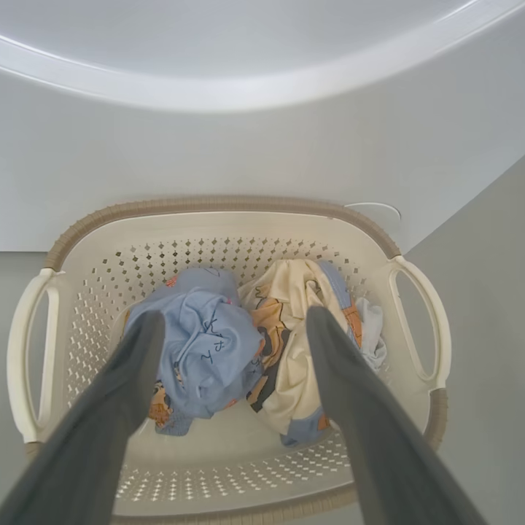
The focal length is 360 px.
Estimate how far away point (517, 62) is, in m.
0.208
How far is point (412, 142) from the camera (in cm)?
26.8
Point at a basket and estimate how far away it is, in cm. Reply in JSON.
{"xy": [215, 476], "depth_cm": 28.8}
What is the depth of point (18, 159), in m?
0.246
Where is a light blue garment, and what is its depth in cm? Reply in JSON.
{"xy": [208, 376], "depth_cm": 27.1}
